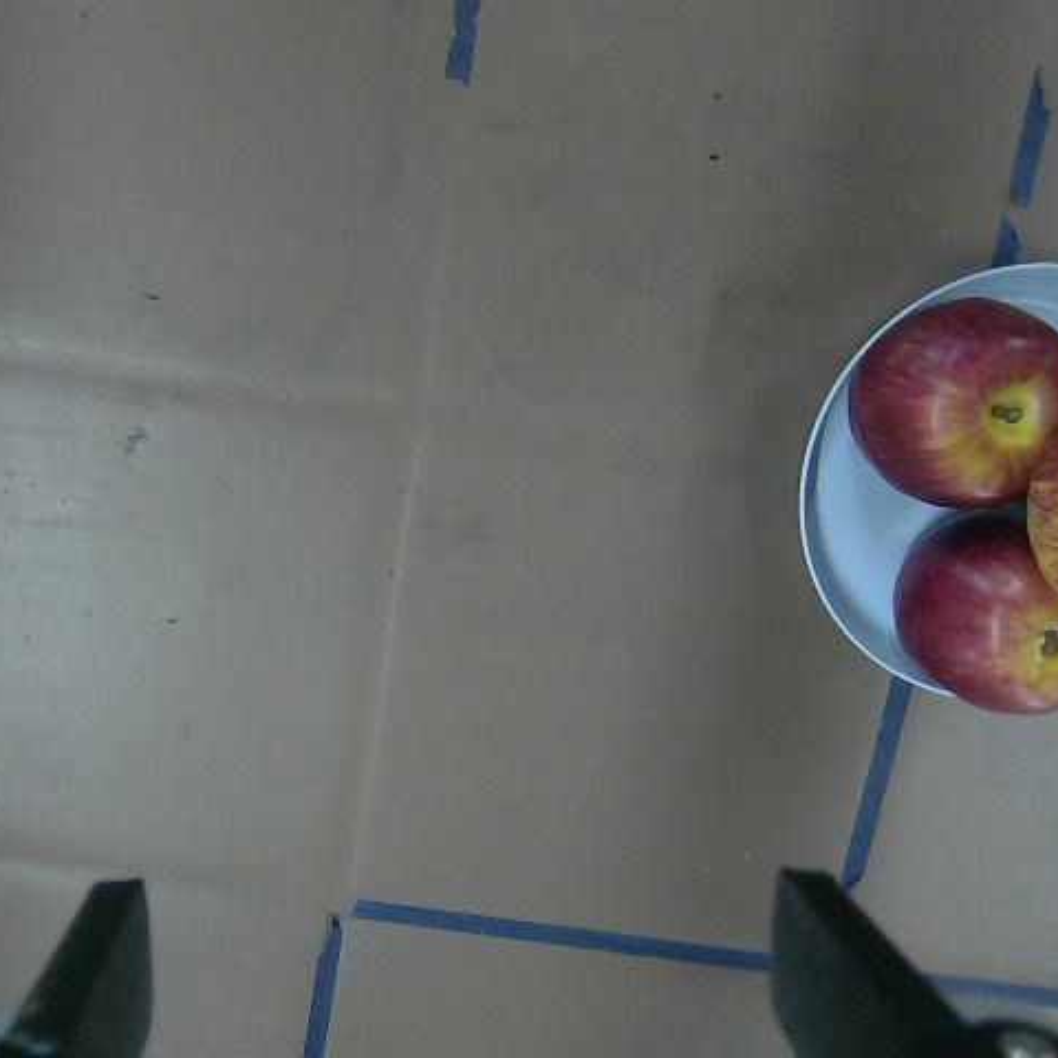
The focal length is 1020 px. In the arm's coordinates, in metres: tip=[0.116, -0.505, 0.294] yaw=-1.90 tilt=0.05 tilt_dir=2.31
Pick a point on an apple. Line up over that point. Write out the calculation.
Apple: pixel (959, 395)
Where the gripper would land: (424, 571)
Gap right in the picture ≈ 0.192 m
Gap up in the picture ≈ 0.074 m
Picture right, in the arm's axes = (cos(yaw), sin(yaw)) = (cos(-1.90), sin(-1.90)) = (-0.323, -0.946)
Picture up, in the arm's axes = (-sin(yaw), cos(yaw)) = (0.946, -0.323)
Move = gap right × picture right + gap up × picture up = 0.192 × (-0.323, -0.946) + 0.074 × (0.946, -0.323) = (0.008, -0.206) m
Target = tip + move = (0.116, -0.505) + (0.008, -0.206) = (0.124, -0.711) m
Length of the move = √(0.008² + (-0.206)²) = 0.206 m
Lined up already (within 0.02 m)? 0.206 ≥ 0.02, so no
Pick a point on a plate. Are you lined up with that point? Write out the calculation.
Plate: pixel (862, 523)
Where the gripper would land: (424, 571)
Gap right in the picture ≈ 0.191 m
Gap up in the picture ≈ 0.019 m
Picture right, in the arm's axes = (cos(yaw), sin(yaw)) = (cos(-1.90), sin(-1.90)) = (-0.323, -0.946)
Picture up, in the arm's axes = (-sin(yaw), cos(yaw)) = (0.946, -0.323)
Move = gap right × picture right + gap up × picture up = 0.191 × (-0.323, -0.946) + 0.019 × (0.946, -0.323) = (-0.044, -0.187) m
Target = tip + move = (0.116, -0.505) + (-0.044, -0.187) = (0.072, -0.692) m
Length of the move = √((-0.044)² + (-0.187)²) = 0.192 m
Lined up (within 0.02 m)? 0.192 ≥ 0.02, so no
